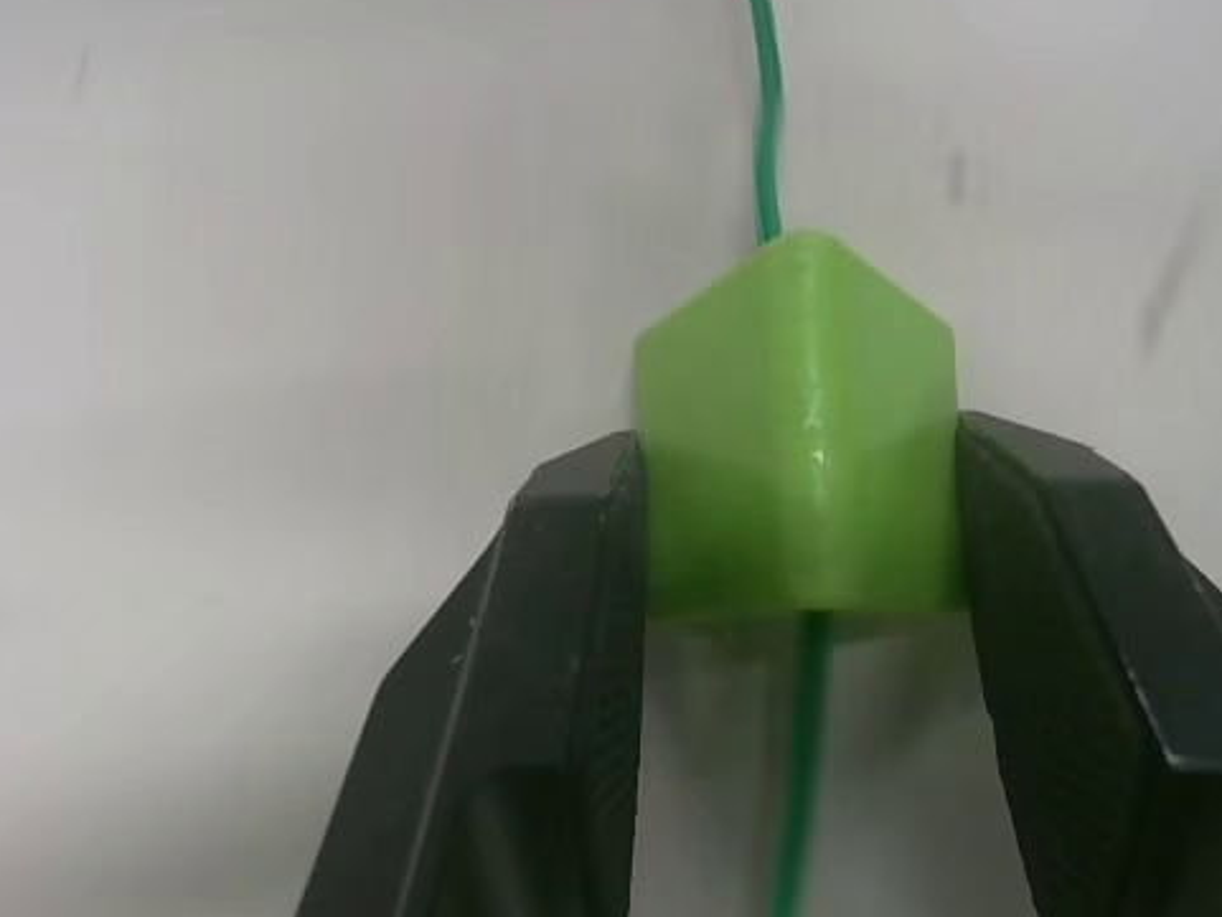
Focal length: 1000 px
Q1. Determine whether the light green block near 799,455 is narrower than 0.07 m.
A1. Yes

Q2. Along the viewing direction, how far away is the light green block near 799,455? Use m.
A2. Around 0.080 m

